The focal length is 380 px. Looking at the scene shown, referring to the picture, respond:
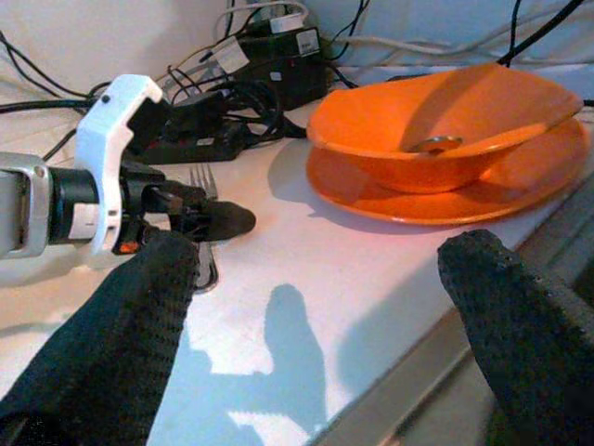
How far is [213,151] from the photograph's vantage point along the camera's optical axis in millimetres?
458

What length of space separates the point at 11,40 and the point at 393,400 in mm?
679

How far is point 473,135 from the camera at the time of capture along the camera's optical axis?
12.47 inches

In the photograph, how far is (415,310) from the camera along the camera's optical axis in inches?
7.96

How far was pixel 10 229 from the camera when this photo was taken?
0.202 m

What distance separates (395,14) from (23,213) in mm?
493

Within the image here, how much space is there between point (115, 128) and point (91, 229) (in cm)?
6.5

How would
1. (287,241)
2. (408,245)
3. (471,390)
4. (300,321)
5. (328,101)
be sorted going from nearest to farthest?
(471,390) < (300,321) < (408,245) < (287,241) < (328,101)

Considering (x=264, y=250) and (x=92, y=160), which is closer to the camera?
(x=92, y=160)

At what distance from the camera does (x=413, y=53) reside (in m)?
0.497

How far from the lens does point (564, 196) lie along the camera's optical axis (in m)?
0.255

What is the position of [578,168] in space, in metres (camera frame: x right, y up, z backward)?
(0.194, 0.040, -0.254)

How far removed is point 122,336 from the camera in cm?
6.2

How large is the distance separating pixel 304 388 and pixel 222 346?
0.188ft

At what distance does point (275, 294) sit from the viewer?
0.237 meters

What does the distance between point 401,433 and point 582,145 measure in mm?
251

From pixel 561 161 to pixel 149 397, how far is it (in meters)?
0.305

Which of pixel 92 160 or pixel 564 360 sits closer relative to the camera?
pixel 564 360

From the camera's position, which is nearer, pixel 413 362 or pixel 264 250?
pixel 413 362

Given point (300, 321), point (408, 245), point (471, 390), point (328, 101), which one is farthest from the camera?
point (328, 101)

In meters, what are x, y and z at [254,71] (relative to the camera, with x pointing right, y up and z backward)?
(-0.068, 0.247, -0.588)

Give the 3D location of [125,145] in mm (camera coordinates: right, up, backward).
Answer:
(-114, 53, -244)

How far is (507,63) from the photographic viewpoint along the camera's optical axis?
0.379m
